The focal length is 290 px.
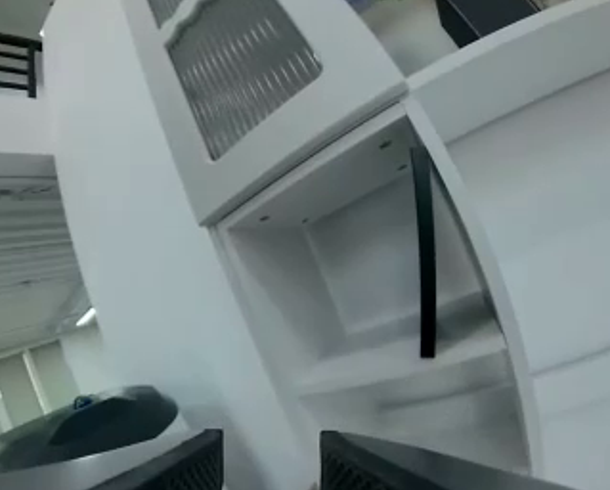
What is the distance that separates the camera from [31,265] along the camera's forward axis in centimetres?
239.6

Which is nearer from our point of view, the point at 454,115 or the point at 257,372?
the point at 454,115

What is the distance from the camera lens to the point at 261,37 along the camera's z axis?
330 mm

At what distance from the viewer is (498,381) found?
41.7 centimetres

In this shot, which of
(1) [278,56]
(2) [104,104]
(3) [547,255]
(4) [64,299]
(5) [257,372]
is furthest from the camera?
(4) [64,299]

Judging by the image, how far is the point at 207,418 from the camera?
2.640 ft

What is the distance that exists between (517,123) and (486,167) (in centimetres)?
9.4

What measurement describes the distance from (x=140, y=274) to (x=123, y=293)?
6.79 inches

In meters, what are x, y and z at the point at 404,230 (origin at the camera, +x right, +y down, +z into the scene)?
(0.178, -0.028, 0.512)

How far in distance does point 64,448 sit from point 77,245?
46.33 inches

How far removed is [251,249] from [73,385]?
7160 mm

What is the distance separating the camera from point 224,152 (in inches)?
14.43

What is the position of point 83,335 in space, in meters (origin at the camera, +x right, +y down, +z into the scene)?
(-4.080, 1.566, 4.277)

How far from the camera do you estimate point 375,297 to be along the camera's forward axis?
1.774 ft

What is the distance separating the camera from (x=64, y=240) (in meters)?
2.399

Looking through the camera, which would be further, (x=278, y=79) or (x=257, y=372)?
(x=257, y=372)

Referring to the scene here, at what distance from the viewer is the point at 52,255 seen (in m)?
2.492

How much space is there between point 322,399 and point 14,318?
530.0 cm

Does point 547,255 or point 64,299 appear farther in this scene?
point 64,299

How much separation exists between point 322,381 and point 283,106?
1.089 ft

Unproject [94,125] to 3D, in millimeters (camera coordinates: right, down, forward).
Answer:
(-906, -557, 1069)

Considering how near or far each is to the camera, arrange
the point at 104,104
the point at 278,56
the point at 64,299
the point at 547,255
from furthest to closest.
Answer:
the point at 64,299 → the point at 104,104 → the point at 547,255 → the point at 278,56

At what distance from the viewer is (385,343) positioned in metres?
0.394
